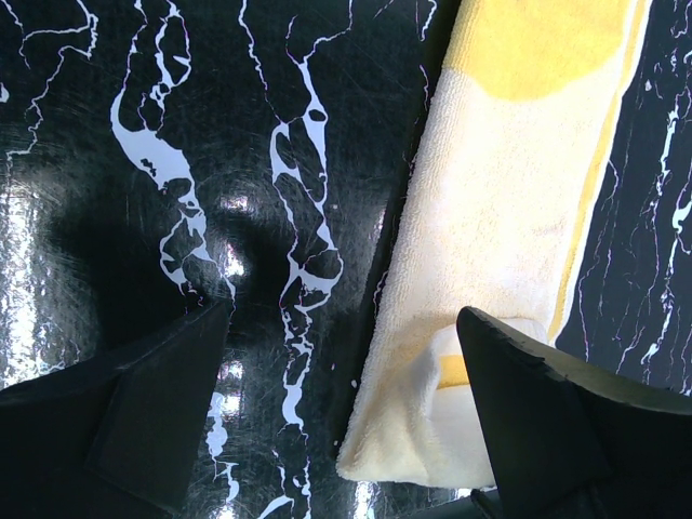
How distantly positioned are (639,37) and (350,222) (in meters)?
0.207

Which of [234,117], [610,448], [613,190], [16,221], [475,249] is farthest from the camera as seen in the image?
[613,190]

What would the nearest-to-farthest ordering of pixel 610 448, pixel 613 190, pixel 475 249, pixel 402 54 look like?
1. pixel 610 448
2. pixel 402 54
3. pixel 475 249
4. pixel 613 190

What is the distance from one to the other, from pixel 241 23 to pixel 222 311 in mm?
105

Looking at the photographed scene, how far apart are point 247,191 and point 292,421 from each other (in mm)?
102

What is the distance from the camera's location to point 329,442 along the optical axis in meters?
0.199

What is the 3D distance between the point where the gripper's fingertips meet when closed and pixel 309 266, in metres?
0.038

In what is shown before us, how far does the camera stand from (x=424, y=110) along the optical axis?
7.59 inches

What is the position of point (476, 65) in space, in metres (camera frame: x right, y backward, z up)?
(0.058, -0.189, 0.090)

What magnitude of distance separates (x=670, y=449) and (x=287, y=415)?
0.155 metres

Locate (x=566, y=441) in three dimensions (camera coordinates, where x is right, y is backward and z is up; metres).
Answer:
(0.042, -0.081, -0.034)

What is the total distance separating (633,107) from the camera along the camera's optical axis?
0.850 ft

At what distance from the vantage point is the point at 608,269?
0.274 meters

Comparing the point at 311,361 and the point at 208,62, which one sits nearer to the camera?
the point at 208,62

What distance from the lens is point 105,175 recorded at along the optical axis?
0.464ft

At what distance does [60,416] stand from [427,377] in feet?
0.474

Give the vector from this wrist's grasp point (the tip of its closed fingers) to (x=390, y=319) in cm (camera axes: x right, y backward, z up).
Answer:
(2.1, -4.0, -0.6)

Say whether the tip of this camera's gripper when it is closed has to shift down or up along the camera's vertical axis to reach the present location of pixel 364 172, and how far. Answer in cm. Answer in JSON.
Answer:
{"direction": "up", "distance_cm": 5.9}

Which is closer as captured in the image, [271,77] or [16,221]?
[16,221]

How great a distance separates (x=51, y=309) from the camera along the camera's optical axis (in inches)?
5.53

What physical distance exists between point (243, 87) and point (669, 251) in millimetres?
315

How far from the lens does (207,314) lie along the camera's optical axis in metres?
0.131

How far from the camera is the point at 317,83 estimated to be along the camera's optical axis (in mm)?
169

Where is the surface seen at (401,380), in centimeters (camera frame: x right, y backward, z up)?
(2.4, -18.9, -5.2)

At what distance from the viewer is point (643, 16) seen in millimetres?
239

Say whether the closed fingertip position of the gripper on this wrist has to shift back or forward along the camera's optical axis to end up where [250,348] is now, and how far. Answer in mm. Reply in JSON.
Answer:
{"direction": "forward", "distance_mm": 25}
